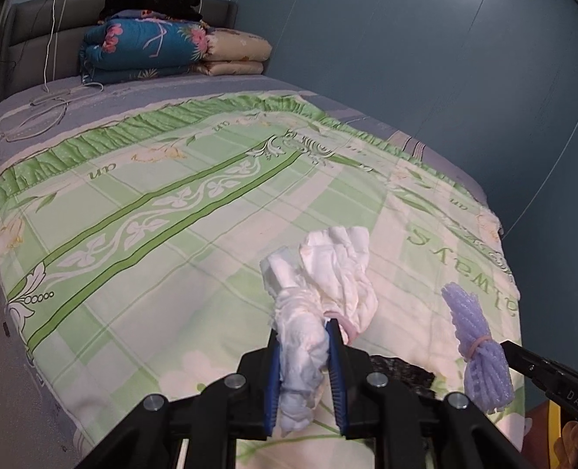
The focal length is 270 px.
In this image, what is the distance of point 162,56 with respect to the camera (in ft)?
3.238

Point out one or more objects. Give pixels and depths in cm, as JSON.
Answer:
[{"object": "green patterned bedspread", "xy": [151, 212], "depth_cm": 35.3}, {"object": "black plastic bag", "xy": [398, 370], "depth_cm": 24.6}]

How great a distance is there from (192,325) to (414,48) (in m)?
1.806

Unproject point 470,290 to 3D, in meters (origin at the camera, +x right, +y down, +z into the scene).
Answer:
(0.351, 0.100, 0.422)

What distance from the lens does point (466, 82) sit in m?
1.140

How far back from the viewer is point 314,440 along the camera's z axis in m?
0.179

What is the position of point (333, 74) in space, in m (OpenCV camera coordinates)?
(0.281, -1.110, 1.578)

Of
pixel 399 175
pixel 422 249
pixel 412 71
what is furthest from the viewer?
pixel 412 71

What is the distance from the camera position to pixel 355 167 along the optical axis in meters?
0.656

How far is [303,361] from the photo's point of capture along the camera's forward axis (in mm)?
102

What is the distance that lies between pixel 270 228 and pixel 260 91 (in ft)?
3.398

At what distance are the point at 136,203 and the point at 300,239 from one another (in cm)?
25.8

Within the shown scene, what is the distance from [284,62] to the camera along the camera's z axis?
170.3 centimetres

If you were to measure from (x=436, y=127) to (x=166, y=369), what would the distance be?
174.7 centimetres

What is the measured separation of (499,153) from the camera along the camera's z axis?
1197mm

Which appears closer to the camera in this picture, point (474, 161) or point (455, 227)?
point (455, 227)

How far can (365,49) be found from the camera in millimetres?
1389

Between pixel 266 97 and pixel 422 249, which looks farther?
pixel 266 97
